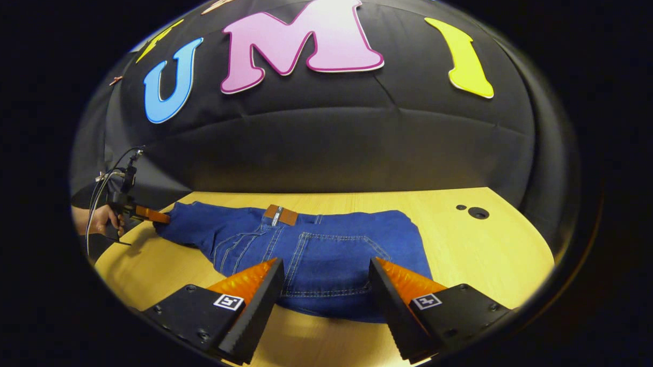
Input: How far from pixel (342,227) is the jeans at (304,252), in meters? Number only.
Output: 0.087
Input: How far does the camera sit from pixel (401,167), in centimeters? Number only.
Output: 39.6
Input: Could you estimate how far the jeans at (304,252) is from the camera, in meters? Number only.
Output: 0.229
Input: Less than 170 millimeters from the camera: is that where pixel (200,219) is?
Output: no
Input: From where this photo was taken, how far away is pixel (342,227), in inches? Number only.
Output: 11.3
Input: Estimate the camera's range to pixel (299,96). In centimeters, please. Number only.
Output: 32.6
